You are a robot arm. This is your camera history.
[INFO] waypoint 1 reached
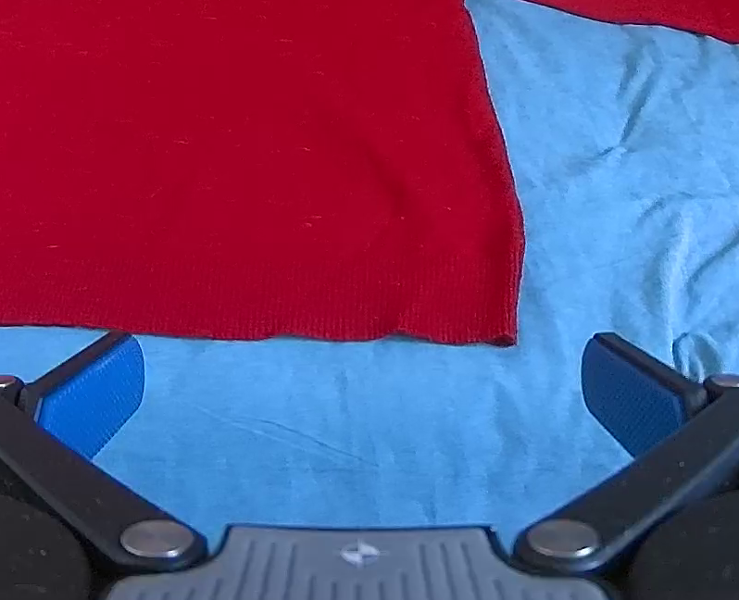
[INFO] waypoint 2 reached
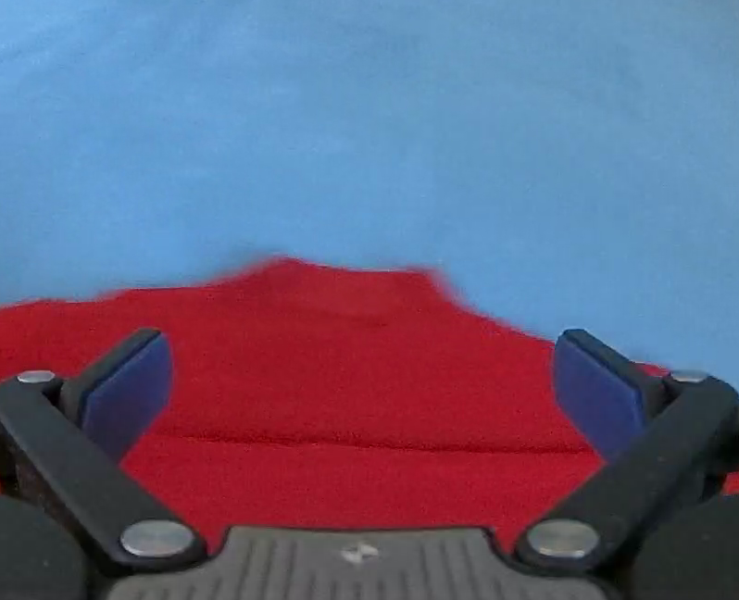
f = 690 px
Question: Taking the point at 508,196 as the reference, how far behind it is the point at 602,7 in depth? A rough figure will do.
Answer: About 162 mm further away.

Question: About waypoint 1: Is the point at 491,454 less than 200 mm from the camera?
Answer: no

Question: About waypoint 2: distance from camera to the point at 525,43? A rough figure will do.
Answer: 532 mm or so.

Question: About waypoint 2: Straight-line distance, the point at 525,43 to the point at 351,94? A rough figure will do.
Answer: Around 162 mm, point to point.

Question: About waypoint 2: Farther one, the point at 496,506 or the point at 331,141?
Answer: I'd go with the point at 331,141.

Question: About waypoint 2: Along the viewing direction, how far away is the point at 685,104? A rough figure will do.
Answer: It's about 471 mm away.

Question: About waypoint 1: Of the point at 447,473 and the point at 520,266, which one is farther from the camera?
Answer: The point at 520,266 sits farther back.

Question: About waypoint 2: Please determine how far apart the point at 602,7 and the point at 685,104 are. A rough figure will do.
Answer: Around 162 mm.

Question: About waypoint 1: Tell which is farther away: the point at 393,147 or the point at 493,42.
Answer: The point at 493,42.

